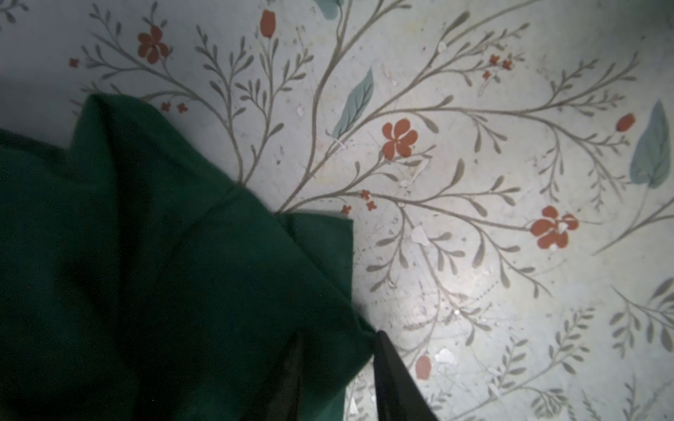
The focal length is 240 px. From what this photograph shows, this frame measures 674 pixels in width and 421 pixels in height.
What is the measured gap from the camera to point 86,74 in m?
0.096

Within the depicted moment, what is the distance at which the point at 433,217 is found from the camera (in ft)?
0.331

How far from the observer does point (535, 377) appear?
0.106 m

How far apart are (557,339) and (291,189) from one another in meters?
0.132

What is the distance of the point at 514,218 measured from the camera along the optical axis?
101 millimetres

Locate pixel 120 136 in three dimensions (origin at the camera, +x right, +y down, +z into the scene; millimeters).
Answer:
(-73, -23, 80)

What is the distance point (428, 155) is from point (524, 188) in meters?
0.044

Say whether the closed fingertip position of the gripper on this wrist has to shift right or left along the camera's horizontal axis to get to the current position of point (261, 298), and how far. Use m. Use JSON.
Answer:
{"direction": "left", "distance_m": 0.028}

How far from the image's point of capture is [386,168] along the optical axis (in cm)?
9.9

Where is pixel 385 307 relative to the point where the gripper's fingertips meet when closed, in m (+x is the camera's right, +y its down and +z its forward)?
(0.022, -0.011, 0.009)

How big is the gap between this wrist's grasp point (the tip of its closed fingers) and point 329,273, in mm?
27

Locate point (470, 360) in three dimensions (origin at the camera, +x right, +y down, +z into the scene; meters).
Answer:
(0.059, 0.063, 0.105)

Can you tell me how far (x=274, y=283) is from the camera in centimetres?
9.0

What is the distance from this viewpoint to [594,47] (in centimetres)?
9.6

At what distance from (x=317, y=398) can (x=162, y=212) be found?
0.087 metres

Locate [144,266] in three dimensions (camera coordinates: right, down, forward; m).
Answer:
(-0.067, 0.018, 0.082)

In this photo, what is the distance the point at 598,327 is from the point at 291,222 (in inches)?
5.57

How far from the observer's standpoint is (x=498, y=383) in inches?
4.17

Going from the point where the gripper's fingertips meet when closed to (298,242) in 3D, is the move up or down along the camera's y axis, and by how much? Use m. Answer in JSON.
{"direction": "up", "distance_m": 0.039}

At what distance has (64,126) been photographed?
9.7cm

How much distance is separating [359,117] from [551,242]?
0.097 metres

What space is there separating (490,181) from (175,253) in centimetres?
12.7
